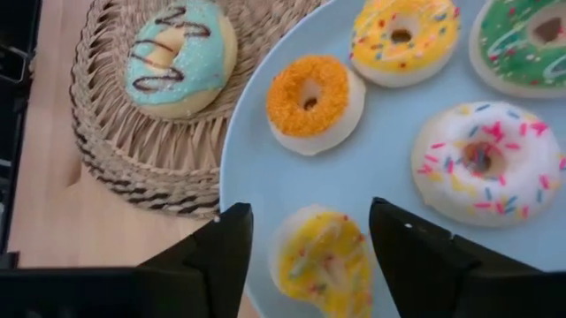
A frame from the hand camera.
(1) To stop the yellow sprinkled donut @ (405, 34) from being pushed sideways into the green donut @ (517, 39), which side of the yellow sprinkled donut @ (405, 34) should a stopper go on, left or right, as the camera sees it?
Solution: Right.
(2) Using top-left origin pixel coordinates, which of the white-iced donut @ (488, 162) or the green donut @ (517, 39) has the maximum vertical coordinate?
Solution: The white-iced donut.
(3) As the wrist camera sees it, which direction, right or left, brings the gripper toward contact with the white-iced donut @ (488, 162)?
Solution: Right.
(4) The arm sets a ruler down so it separates the yellow sprinkled donut @ (405, 34) from the green donut @ (517, 39). Which side of the ruler is the green donut @ (517, 39) on in the image, left or right?
Solution: Right.
(5) Suppose the white-iced donut @ (488, 162) gets flicked horizontally so it crosses the whole picture before leaving. Does it go right or left?
Solution: Left.
